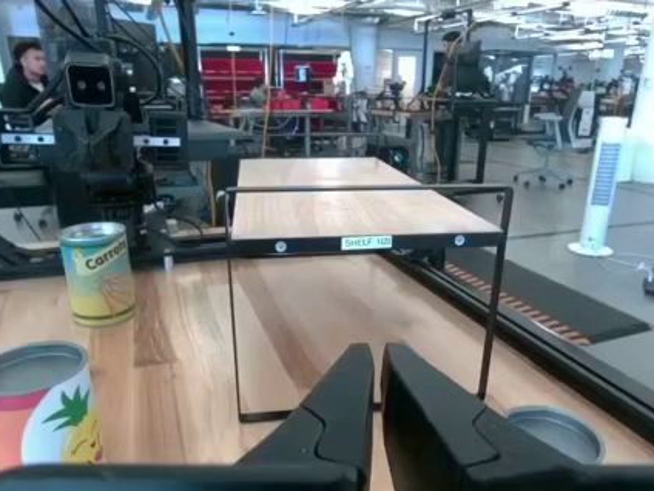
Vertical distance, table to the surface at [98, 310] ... 16mm
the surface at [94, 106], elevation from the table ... 223mm
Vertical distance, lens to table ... 245mm
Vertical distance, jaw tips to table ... 188mm
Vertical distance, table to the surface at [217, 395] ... 0mm
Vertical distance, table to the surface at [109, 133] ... 199mm
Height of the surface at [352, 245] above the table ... 141mm
